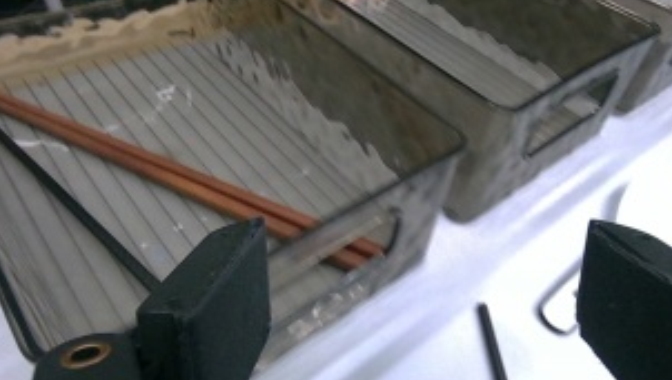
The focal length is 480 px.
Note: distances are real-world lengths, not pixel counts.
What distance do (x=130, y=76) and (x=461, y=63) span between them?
23.1 centimetres

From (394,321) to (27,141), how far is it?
0.219 metres

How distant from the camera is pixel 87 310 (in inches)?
8.27

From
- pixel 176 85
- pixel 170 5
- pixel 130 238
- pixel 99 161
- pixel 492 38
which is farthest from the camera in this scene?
pixel 492 38

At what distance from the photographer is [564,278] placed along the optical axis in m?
0.235

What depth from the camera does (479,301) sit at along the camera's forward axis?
0.224 meters

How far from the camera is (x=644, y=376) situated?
0.241 feet

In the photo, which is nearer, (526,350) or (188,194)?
(526,350)

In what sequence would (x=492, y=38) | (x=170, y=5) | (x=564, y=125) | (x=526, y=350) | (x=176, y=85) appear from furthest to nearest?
1. (x=492, y=38)
2. (x=170, y=5)
3. (x=176, y=85)
4. (x=564, y=125)
5. (x=526, y=350)

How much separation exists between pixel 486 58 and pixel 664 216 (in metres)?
0.181

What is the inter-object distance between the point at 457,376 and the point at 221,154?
0.570 ft

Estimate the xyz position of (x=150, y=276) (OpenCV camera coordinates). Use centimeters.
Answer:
(-8.1, 3.9, 21.9)

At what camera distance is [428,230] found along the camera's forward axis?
0.700ft

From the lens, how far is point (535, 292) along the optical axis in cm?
22.8

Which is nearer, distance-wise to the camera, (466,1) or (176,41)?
(176,41)

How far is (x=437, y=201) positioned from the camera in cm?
19.9

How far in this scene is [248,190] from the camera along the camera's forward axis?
0.263 m

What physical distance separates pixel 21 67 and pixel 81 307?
183mm

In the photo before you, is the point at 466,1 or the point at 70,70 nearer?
the point at 70,70

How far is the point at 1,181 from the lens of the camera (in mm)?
257

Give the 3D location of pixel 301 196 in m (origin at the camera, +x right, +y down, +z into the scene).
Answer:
(-0.018, 0.004, 0.262)

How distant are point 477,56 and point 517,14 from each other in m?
0.042

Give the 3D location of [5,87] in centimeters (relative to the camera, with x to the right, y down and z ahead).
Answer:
(-19.5, -6.0, 31.0)
